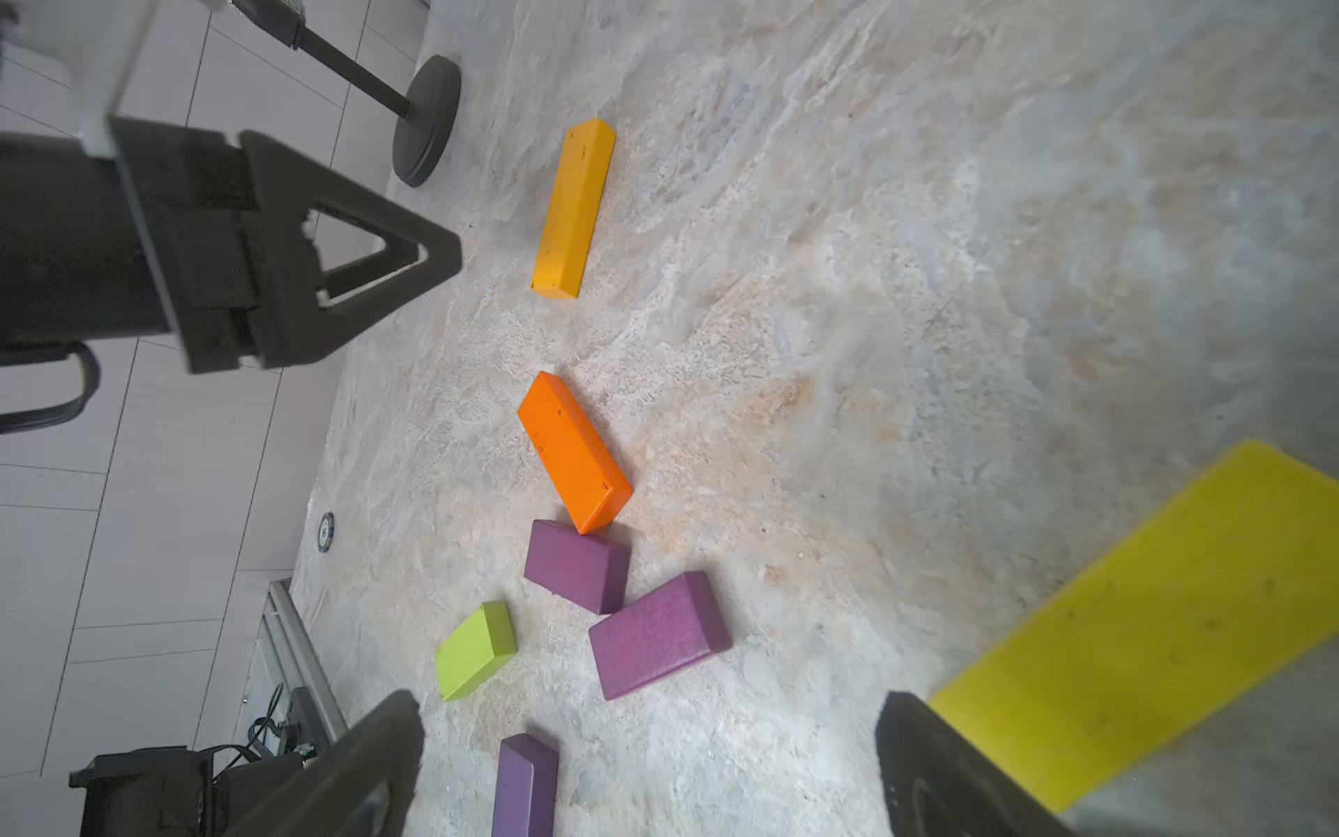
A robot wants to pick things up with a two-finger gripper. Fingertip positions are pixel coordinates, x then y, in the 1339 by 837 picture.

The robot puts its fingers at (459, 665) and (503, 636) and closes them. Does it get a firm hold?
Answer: No

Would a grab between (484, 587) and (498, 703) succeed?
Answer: Yes

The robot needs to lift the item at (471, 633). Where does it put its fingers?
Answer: [[471, 608], [489, 699]]

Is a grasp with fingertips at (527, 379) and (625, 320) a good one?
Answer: No

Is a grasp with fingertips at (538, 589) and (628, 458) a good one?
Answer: Yes

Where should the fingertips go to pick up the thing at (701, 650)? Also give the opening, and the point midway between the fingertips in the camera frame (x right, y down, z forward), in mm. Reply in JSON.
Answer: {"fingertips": [[550, 604], [633, 465]], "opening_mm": 86, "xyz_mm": [-30, 45, 235]}

